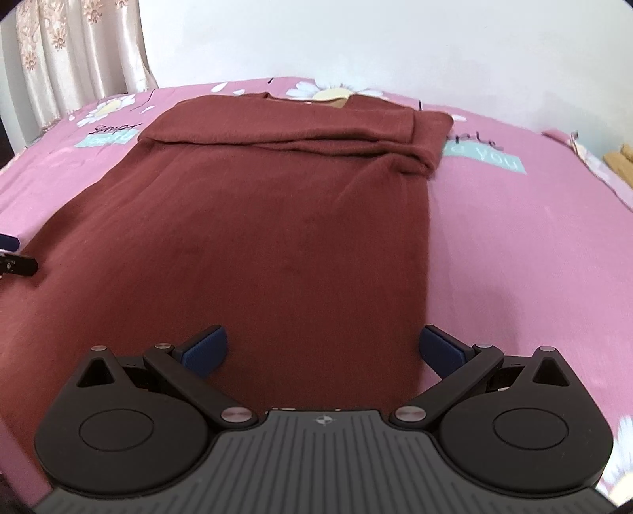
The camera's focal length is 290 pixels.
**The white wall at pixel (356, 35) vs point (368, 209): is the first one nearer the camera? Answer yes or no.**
no

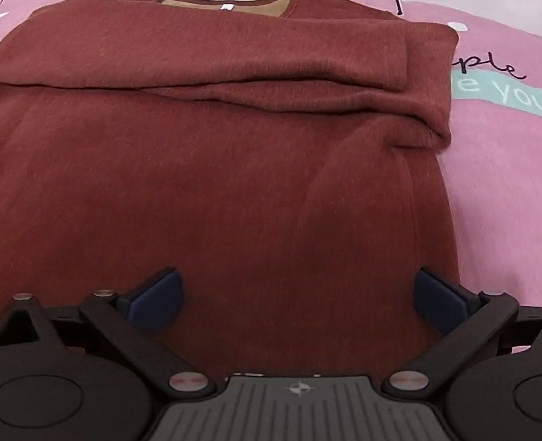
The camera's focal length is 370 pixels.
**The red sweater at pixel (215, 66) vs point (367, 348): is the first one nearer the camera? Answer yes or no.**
no

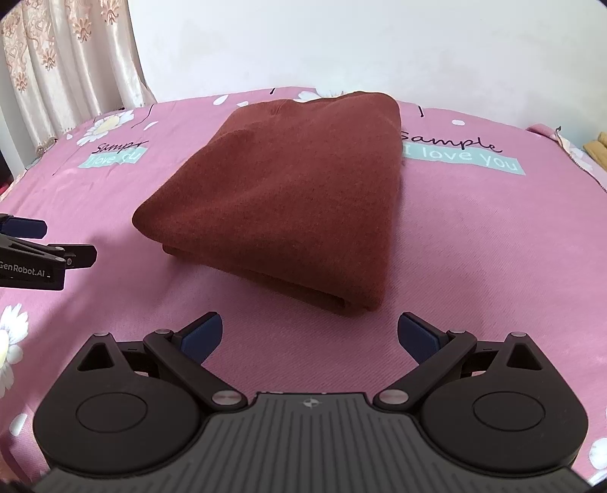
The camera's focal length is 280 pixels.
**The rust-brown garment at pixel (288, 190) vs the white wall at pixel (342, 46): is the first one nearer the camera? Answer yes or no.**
yes

